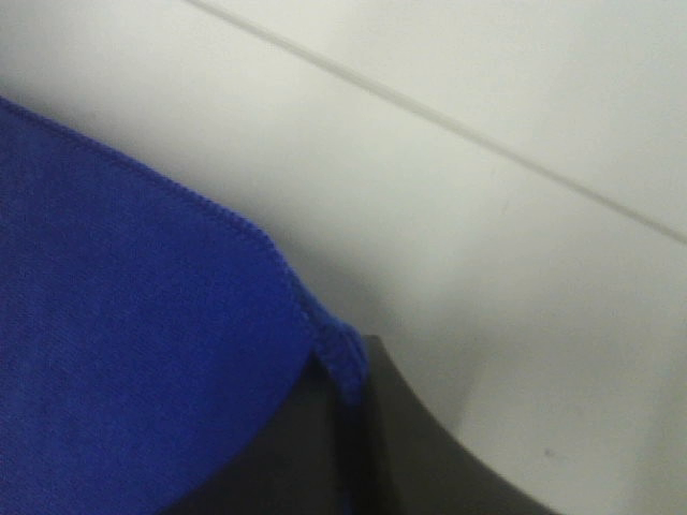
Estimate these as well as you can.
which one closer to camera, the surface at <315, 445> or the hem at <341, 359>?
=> the surface at <315, 445>
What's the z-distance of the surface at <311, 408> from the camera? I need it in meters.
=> 0.086 m
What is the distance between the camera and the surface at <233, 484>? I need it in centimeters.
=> 6.6 cm
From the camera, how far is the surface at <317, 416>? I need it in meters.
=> 0.084 m
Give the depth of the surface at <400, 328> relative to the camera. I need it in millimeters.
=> 184 mm
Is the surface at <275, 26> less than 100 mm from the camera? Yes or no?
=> no
